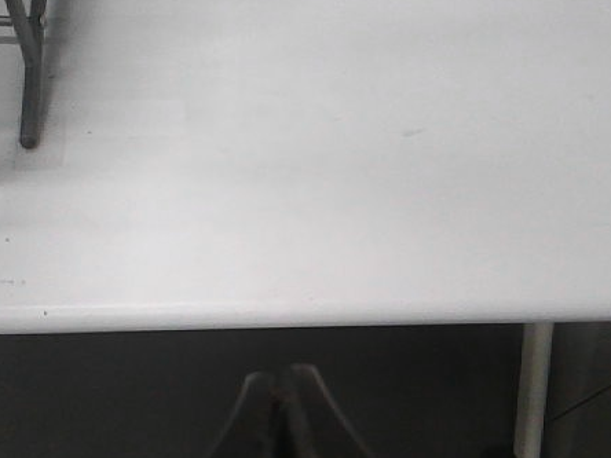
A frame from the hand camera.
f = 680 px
How far from the camera would you say the point at (132, 149) is? Use meters.
about 0.424m
For the point at (218, 292) and the point at (103, 431), which is farther from the camera?
the point at (103, 431)
distance camera the point at (76, 156)
Use meters.
about 0.418m
Would you say the point at (36, 351) or the point at (355, 51) is farther from the camera?
the point at (36, 351)
Work out how far the point at (537, 446) is from the camera's viewpoint. Use meters.
about 1.024m
Estimate the true distance between the point at (355, 51) and the point at (537, 446). Use meters.
about 0.771m
